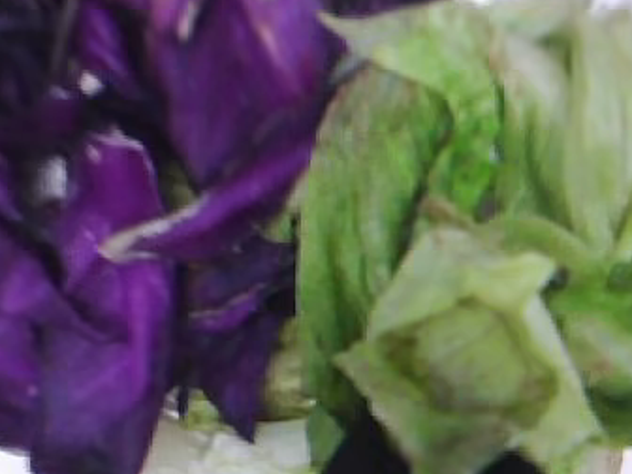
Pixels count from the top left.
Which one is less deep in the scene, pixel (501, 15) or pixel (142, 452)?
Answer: Pixel (501, 15)
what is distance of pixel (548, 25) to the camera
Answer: About 14 cm
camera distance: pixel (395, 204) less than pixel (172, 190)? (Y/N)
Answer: Y
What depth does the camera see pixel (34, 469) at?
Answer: About 17 cm
